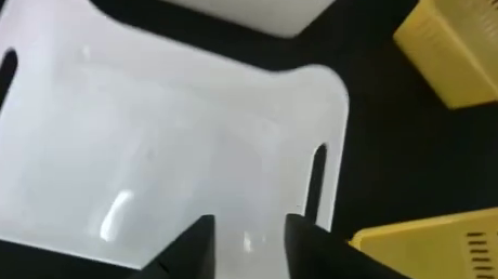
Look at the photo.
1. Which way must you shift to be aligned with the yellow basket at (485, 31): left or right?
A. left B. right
B
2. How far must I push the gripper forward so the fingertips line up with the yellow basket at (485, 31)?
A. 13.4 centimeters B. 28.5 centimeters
B
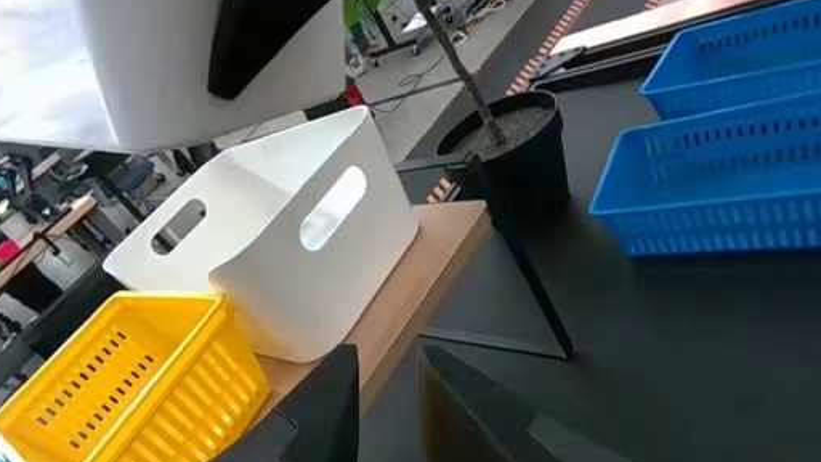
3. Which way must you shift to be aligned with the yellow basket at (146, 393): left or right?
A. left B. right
A
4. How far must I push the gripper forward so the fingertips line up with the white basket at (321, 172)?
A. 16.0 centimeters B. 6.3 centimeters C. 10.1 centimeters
A
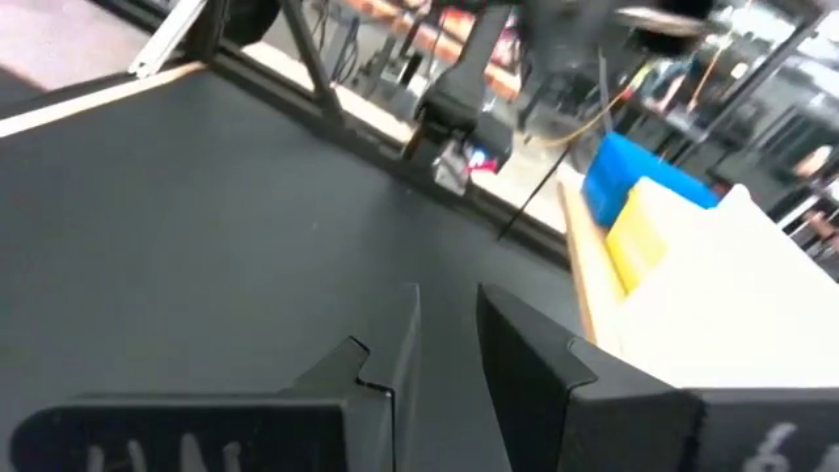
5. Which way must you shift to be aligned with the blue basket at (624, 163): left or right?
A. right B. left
A
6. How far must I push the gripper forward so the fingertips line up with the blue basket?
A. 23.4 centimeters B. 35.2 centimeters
B
